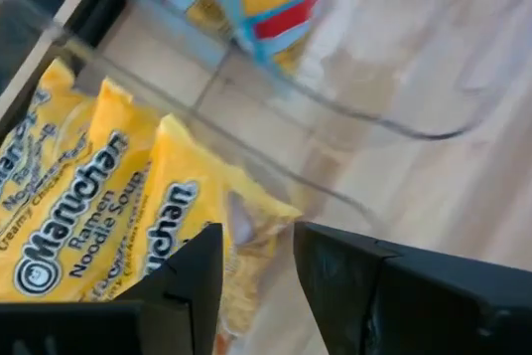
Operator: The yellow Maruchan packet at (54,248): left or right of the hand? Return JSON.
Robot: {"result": "left"}
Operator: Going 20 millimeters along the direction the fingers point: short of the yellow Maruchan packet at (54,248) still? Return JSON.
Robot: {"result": true}
